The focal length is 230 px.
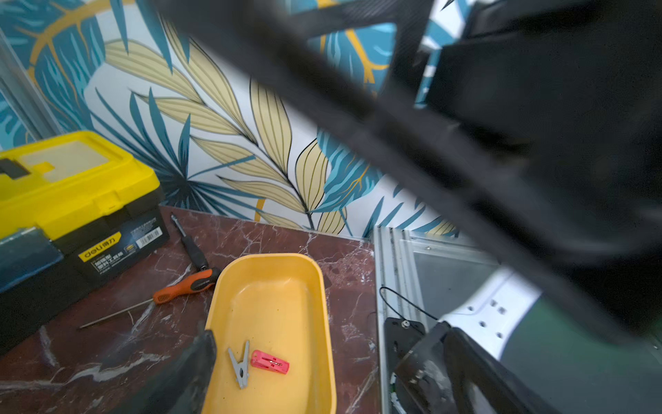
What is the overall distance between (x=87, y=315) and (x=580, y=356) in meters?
0.82

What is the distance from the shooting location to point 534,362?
388mm

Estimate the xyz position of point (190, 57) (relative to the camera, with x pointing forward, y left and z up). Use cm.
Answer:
(38.4, 23.2, 23.1)

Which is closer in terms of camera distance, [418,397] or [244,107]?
[418,397]

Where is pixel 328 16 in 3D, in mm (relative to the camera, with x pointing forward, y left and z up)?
(107, 1, 82)

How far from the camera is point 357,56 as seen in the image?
358 mm

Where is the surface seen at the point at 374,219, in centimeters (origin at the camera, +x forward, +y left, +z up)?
(57.0, -10.8, -3.1)

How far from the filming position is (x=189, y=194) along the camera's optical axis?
1.894 ft

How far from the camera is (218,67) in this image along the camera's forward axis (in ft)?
1.27

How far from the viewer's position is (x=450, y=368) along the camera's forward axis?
0.09m

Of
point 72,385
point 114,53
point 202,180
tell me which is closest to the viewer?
point 72,385

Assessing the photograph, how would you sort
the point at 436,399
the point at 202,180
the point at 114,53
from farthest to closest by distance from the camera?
the point at 202,180 > the point at 114,53 > the point at 436,399

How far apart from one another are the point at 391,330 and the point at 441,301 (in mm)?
129

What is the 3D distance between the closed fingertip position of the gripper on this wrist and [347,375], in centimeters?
31.4

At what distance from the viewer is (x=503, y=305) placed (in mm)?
274

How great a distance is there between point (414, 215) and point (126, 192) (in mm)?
551

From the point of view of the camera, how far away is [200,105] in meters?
0.43

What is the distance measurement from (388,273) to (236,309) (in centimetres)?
29.7

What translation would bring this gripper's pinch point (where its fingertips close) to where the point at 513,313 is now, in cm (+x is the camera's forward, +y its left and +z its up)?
(17.4, -21.3, -6.6)

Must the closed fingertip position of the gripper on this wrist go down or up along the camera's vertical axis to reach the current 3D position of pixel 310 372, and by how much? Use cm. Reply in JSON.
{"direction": "down", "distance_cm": 17.8}

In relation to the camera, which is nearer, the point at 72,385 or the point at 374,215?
the point at 72,385

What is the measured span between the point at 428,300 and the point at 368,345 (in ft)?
0.50

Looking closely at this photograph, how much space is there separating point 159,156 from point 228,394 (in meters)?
0.47

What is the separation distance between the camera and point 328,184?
515 millimetres

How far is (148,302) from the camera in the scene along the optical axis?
1.258 ft

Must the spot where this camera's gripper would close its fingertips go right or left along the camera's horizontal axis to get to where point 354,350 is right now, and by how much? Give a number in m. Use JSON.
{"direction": "right", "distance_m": 0.039}

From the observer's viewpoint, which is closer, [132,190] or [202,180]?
[132,190]
